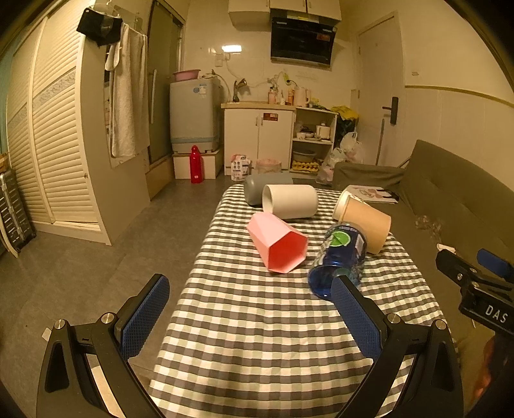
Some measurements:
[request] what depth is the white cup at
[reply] 35.8 cm
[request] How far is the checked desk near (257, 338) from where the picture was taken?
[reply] 18.1 cm
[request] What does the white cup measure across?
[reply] 6.6 cm
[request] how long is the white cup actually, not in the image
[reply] 11.5 cm
